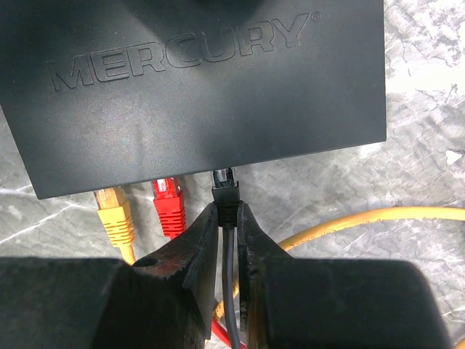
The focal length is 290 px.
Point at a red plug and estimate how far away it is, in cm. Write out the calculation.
Location: (168, 200)
Opposite edges: (157, 210), (184, 206)
Size in pixels = √((184 − 157)² + (210 − 206)²) = 27 px
Actual size ≈ 1.3 cm
Depth = focal length × actual size ÷ size in pixels = 290 × 1.3 ÷ 27 = 14.0 cm
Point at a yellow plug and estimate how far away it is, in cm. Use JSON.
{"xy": [113, 203], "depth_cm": 14.0}
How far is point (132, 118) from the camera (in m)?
0.120
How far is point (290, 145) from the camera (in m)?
0.126
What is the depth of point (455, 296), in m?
0.179
